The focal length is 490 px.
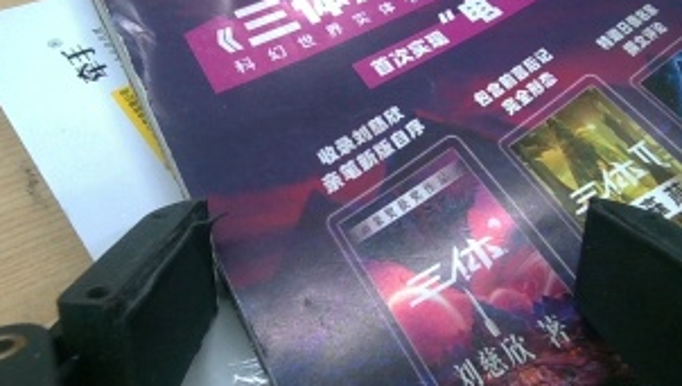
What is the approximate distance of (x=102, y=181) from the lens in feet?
0.38

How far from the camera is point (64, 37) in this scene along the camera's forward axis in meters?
0.14

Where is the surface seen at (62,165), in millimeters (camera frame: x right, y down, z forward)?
(-66, -6, 116)

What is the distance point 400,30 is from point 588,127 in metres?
0.06

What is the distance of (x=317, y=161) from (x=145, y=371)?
55mm

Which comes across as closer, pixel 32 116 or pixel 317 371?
pixel 317 371

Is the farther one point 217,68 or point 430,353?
point 217,68

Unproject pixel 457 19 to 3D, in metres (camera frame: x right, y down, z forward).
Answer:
(0.035, -0.052, 0.147)

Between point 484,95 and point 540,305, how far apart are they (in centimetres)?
6.3

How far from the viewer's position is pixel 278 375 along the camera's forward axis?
3.04 inches

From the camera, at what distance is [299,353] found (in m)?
0.08

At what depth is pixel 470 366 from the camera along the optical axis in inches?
3.16

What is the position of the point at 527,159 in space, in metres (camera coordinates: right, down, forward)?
(0.045, -0.008, 0.119)

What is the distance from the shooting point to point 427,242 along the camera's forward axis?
4.14 inches

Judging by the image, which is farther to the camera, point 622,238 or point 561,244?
point 561,244

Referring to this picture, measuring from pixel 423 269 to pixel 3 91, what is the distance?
0.384 feet

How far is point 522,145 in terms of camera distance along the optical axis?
0.12 m

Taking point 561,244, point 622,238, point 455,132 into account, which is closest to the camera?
point 622,238

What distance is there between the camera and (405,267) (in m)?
0.09

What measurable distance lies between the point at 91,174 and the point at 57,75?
37mm

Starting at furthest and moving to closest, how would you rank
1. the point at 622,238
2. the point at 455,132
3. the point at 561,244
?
1. the point at 455,132
2. the point at 561,244
3. the point at 622,238

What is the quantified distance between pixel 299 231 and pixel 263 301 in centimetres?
1.5

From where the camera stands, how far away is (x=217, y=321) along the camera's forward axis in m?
0.09
